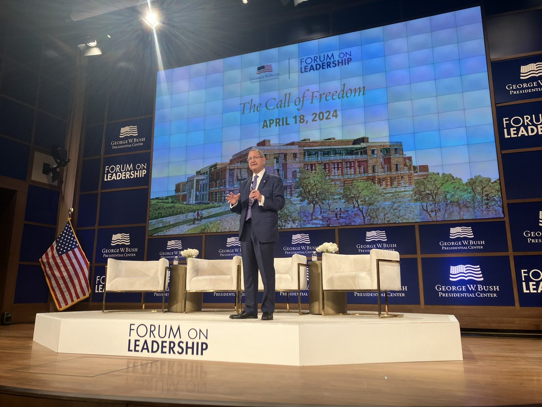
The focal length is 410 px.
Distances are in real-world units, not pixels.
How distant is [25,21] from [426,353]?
8573mm

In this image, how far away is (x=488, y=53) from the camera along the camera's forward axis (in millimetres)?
6312

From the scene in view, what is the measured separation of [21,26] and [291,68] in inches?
200

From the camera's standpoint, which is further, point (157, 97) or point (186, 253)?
point (157, 97)

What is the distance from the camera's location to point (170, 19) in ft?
26.5

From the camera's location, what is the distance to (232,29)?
8.11m

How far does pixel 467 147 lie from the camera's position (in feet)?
20.2

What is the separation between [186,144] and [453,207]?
15.8 feet

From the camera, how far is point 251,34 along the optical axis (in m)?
7.97

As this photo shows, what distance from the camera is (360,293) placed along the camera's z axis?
21.3ft

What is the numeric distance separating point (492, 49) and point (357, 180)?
285 centimetres

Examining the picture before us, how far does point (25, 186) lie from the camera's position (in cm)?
763

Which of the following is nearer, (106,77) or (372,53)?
(372,53)

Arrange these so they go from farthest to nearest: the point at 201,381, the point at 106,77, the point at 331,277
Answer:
the point at 106,77 > the point at 331,277 > the point at 201,381

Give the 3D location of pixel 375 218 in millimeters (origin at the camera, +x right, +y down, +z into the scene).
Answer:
(1646, 238, 6520)

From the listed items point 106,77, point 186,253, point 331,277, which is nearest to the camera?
point 331,277

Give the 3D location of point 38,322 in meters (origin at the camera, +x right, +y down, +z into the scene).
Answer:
(-2.50, 1.28, 4.46)

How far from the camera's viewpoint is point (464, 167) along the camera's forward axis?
6.13m

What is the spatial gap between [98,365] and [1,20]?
7178mm

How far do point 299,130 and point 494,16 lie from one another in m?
3.49

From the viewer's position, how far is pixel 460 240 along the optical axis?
6.05 meters

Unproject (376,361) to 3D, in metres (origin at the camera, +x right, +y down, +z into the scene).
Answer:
(0.81, 1.21, 3.18)

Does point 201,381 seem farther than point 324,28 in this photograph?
No
